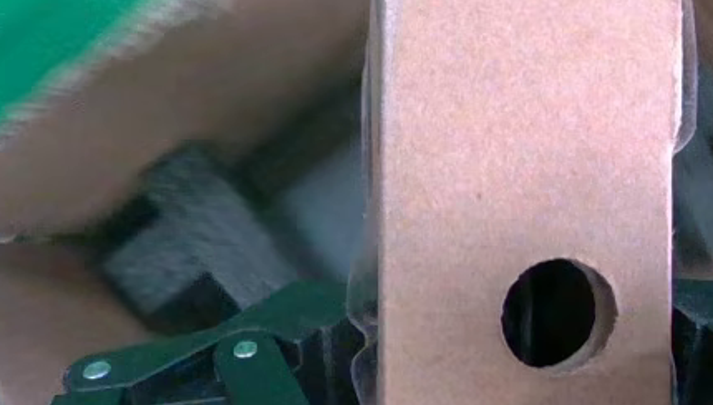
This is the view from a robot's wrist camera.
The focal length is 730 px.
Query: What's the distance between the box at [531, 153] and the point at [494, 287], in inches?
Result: 0.9 inches
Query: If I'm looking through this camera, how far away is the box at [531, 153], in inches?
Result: 4.5 inches
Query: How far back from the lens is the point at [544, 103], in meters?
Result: 0.116 meters
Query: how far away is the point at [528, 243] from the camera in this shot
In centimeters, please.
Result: 11.5 centimeters
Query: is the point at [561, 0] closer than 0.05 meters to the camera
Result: no
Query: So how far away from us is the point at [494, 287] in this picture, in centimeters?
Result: 11.5 centimeters
